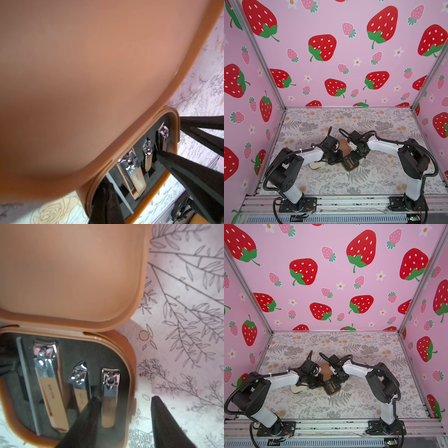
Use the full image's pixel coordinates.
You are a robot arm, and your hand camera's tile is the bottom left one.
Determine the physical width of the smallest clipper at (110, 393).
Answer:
11 millimetres
